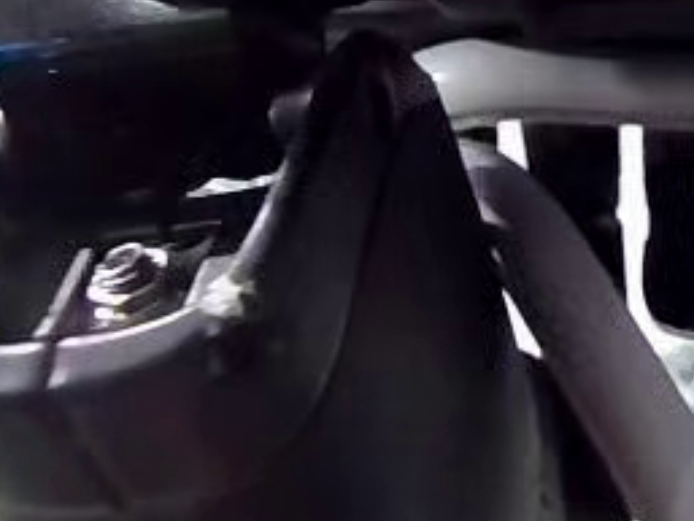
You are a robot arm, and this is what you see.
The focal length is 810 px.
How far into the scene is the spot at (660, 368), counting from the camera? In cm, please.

Roughly 8.8 centimeters.

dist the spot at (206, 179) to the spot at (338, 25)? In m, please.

My estimate is 0.016 meters.

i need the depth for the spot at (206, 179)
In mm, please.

The depth is 66 millimeters.

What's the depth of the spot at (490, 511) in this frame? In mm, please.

About 76 millimeters from the camera.

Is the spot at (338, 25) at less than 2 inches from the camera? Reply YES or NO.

NO

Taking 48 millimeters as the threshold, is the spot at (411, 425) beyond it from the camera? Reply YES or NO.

YES

